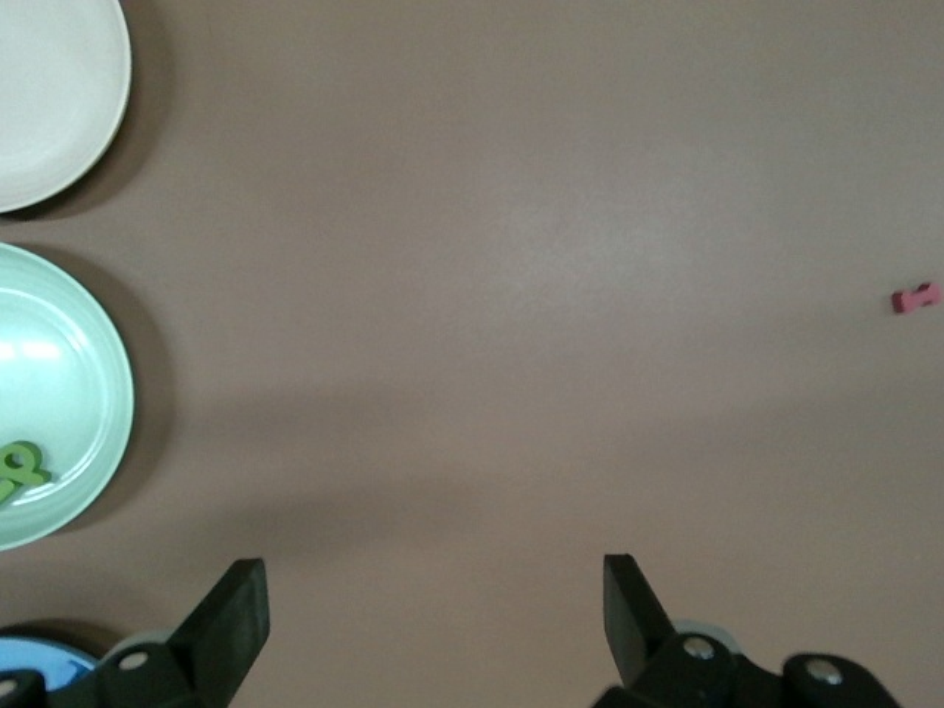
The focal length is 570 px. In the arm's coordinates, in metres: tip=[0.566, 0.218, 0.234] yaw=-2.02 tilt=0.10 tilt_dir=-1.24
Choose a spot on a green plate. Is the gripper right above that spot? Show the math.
Green plate: at (67, 387)
Where the gripper would land: (431, 425)
Gap right in the image ≈ -0.240 m
Gap up in the image ≈ 0.033 m
Image right, in the arm's axes = (cos(yaw), sin(yaw)) = (cos(-2.02), sin(-2.02)) = (-0.434, -0.901)
Image up, in the arm's axes = (-sin(yaw), cos(yaw)) = (0.901, -0.434)
Move = gap right × image right + gap up × image up = -0.240 × (-0.434, -0.901) + 0.033 × (0.901, -0.434) = (0.134, 0.202) m
New position = tip + move = (0.566, 0.218) + (0.134, 0.202) = (0.700, 0.420) m
Length of the move = √(0.134² + 0.202²) = 0.242 m
Lined up (within 0.02 m)? 0.242 ≥ 0.02, so no
